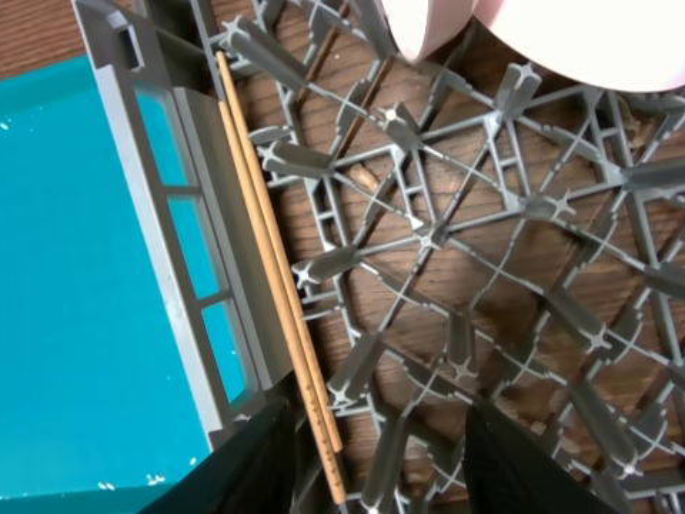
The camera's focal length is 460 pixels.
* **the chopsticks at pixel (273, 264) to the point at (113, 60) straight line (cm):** 12.2
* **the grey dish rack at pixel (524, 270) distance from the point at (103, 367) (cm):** 29.0
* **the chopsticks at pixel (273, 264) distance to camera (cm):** 26.4
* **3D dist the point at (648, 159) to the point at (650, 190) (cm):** 1.6
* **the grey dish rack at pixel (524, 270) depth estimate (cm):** 25.7
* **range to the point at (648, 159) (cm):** 22.6
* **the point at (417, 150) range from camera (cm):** 25.2
